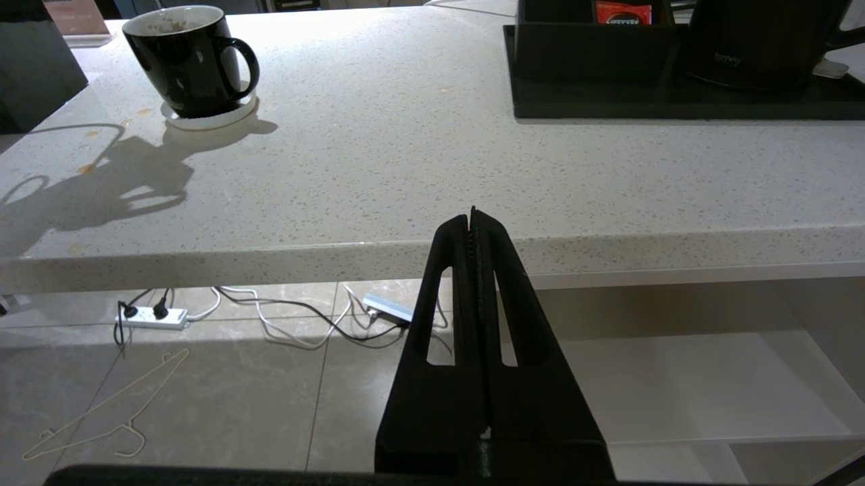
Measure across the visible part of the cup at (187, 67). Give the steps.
Actual size ≈ 10.0 cm
Edge pixels: (153, 85), (242, 41)
Apparent size = √((242 − 153)² + (85 − 41)²) = 99 px
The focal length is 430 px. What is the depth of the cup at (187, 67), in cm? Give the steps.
Depth = focal length × actual size ÷ apparent size = 430 × 10.0 ÷ 99 = 43.4 cm
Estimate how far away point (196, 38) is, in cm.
39.3
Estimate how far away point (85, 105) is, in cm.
50.4
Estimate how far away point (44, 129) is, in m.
0.461
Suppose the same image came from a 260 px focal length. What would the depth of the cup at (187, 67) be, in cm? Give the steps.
Depth = focal length × actual size ÷ apparent size = 260 × 10.0 ÷ 99 = 26.3 cm
